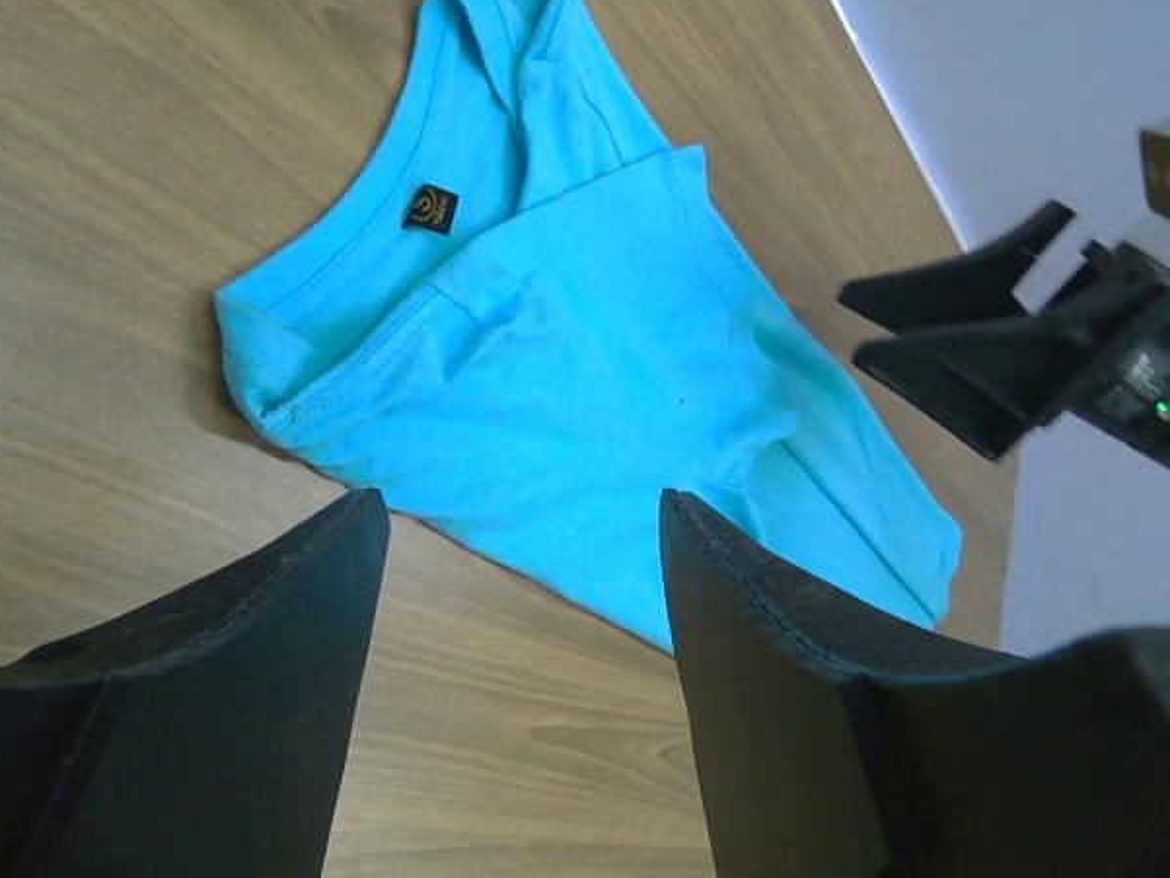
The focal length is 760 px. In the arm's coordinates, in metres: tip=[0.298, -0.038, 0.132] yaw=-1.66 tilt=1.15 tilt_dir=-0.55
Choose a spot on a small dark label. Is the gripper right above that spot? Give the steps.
Small dark label: pixel (433, 211)
Where the gripper would land: (252, 493)
Offset right in the image ~ 0.059 m
Offset up in the image ~ 0.101 m
Image right, in the arm's axes = (cos(yaw), sin(yaw)) = (cos(-1.66), sin(-1.66)) = (-0.089, -0.996)
Image up, in the arm's axes = (-sin(yaw), cos(yaw)) = (0.996, -0.089)
Move = offset right * image right + offset up * image up = 0.059 * (-0.089, -0.996) + 0.101 * (0.996, -0.089) = (0.095, -0.068) m
New position = tip + move = (0.298, -0.038) + (0.095, -0.068) = (0.393, -0.106) m
Length of the move = sqrt(0.095**2 + (-0.068)**2) = 0.117 m
Lined up (within 0.02 m)? 0.117 >= 0.02, so no
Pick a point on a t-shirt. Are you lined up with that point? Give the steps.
T-shirt: pixel (528, 333)
Where the gripper would land: (252, 493)
Offset right in the image ~ 0.104 m
Offset up in the image ~ 0.061 m
Image right, in the arm's axes = (cos(yaw), sin(yaw)) = (cos(-1.66), sin(-1.66)) = (-0.089, -0.996)
Image up, in the arm's axes = (-sin(yaw), cos(yaw)) = (0.996, -0.089)
Move = offset right * image right + offset up * image up = 0.104 * (-0.089, -0.996) + 0.061 * (0.996, -0.089) = (0.051, -0.109) m
New position = tip + move = (0.298, -0.038) + (0.051, -0.109) = (0.349, -0.147) m
Length of the move = sqrt(0.051**2 + (-0.109)**2) = 0.120 m
Lined up (within 0.02 m)? 0.120 >= 0.02, so no
